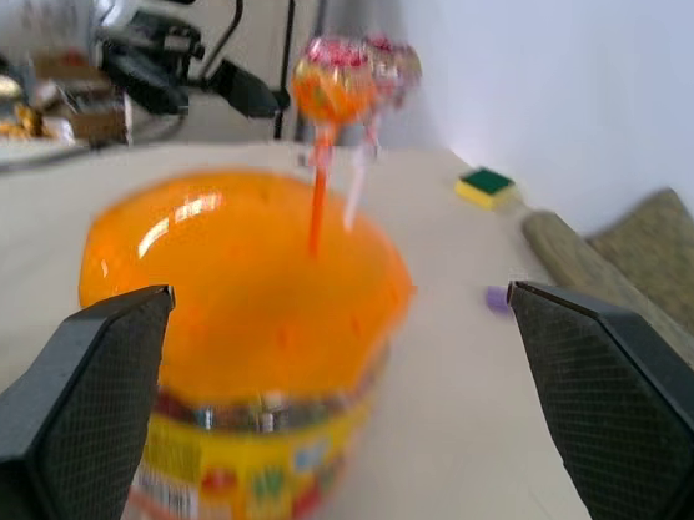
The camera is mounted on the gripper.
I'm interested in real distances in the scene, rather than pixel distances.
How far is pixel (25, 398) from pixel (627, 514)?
8.1 centimeters
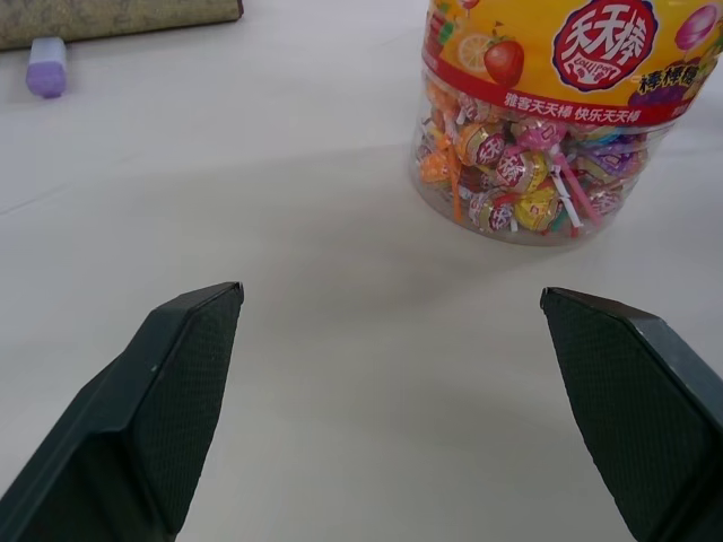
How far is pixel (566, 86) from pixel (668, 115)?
4.6 centimeters
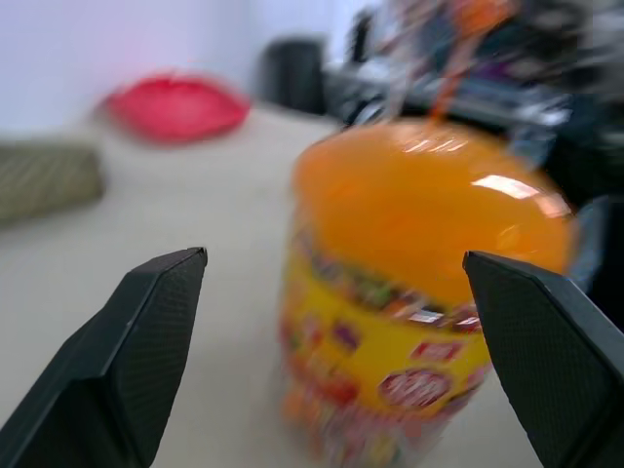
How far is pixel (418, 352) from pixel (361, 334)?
2.5 centimeters
